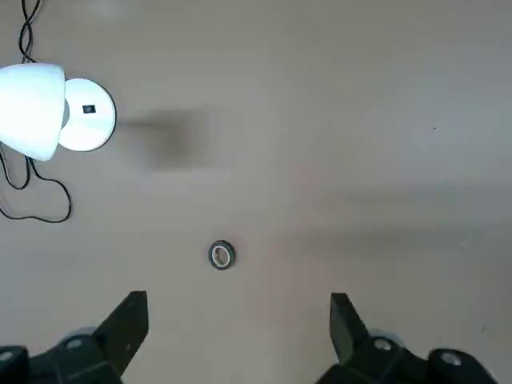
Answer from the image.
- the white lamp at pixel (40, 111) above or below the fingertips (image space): Above
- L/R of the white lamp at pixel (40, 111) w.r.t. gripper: Left
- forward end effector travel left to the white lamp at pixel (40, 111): 18.0cm
